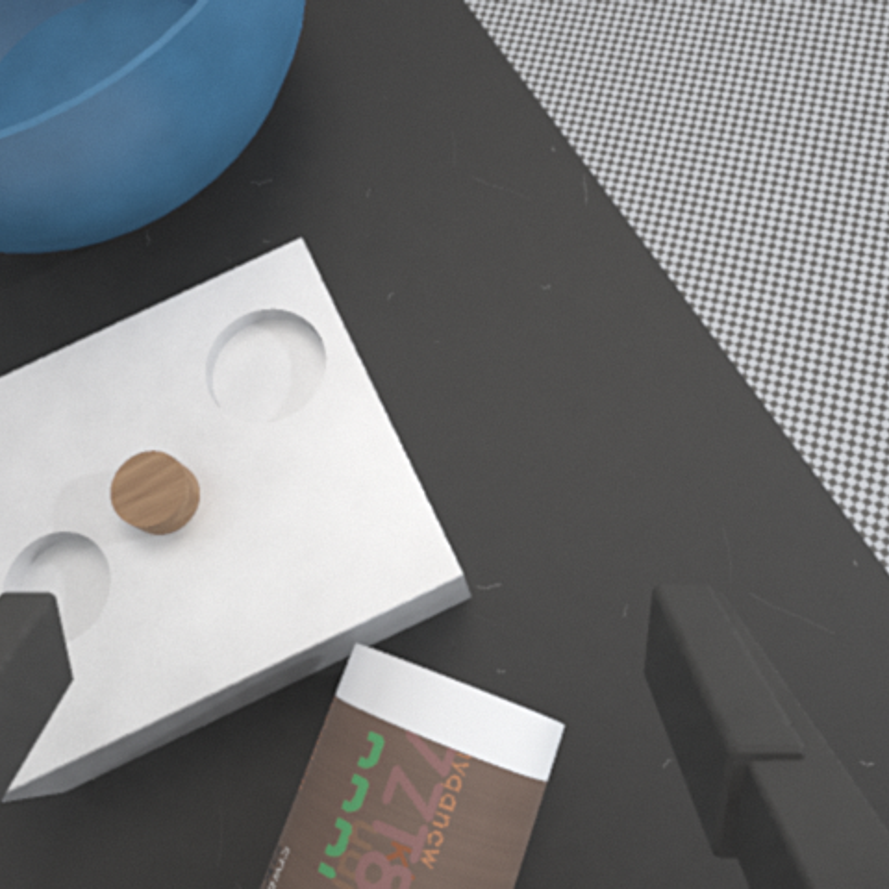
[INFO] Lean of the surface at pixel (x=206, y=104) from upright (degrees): 6
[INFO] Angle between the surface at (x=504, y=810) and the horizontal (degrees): 47
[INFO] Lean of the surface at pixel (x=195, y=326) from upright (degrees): 90
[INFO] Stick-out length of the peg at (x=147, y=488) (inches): 0.5
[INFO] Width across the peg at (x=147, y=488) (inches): 0.9
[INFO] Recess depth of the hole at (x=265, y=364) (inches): 0.3
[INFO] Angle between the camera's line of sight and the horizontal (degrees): 71
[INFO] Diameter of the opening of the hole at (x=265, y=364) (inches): 1.5
